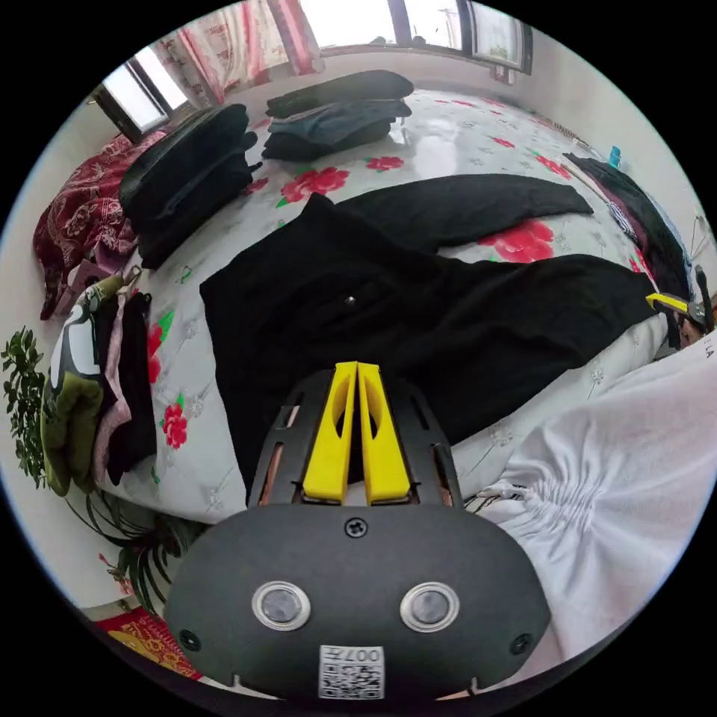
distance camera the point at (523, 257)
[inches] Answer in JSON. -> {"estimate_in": 8.6}
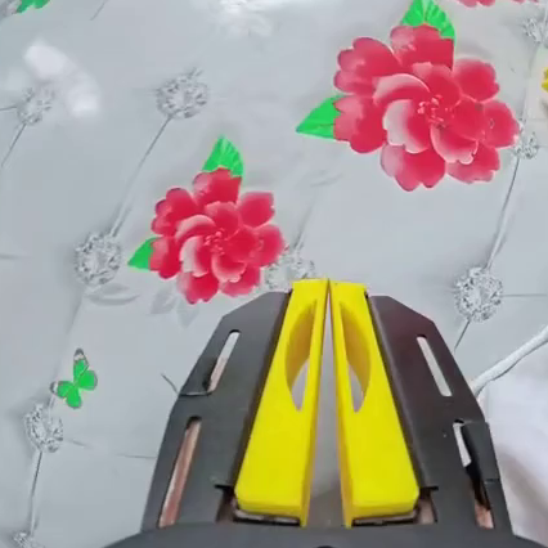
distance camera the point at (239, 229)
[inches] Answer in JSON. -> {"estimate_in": 7.9}
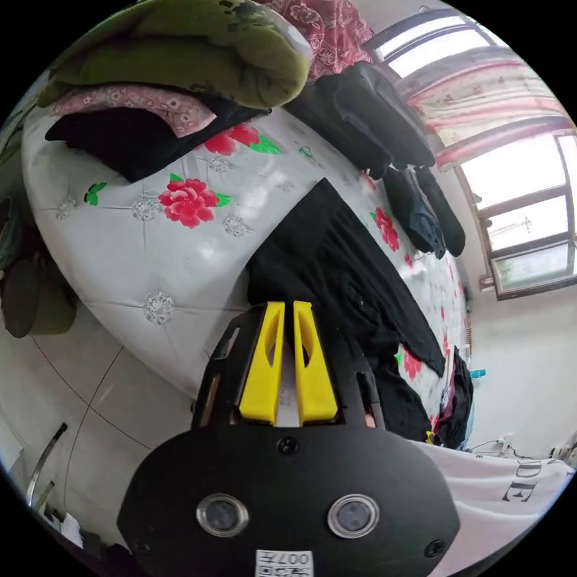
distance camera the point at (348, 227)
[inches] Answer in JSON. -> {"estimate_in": 13.6}
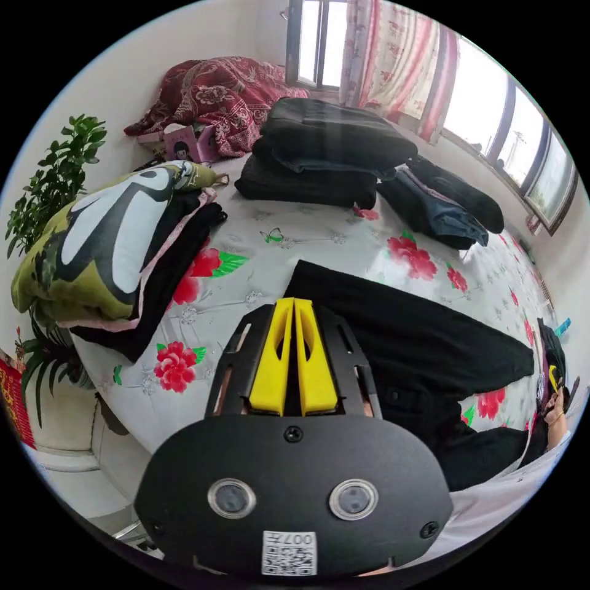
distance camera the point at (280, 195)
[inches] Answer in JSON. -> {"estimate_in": 15.2}
